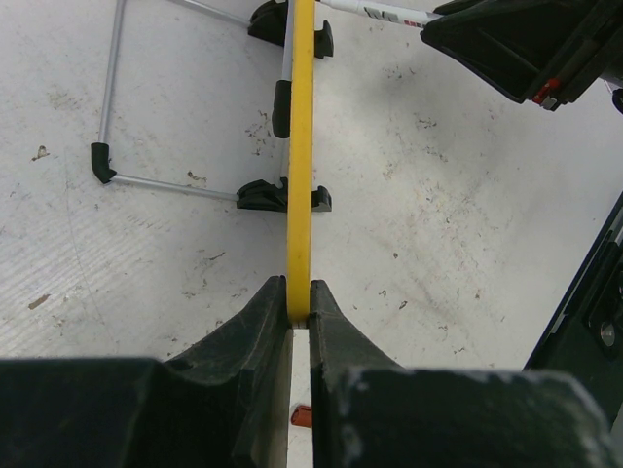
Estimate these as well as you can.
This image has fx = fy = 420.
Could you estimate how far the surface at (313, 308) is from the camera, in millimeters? Looks like 111 millimeters.
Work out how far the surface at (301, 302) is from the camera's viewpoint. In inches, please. 4 inches from the camera.
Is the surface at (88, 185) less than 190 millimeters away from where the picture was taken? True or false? False.
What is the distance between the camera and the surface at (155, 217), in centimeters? About 29 centimeters from the camera.
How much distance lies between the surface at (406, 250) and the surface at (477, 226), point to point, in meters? 0.10 meters or so.
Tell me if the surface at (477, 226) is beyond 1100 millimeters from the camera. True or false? False.
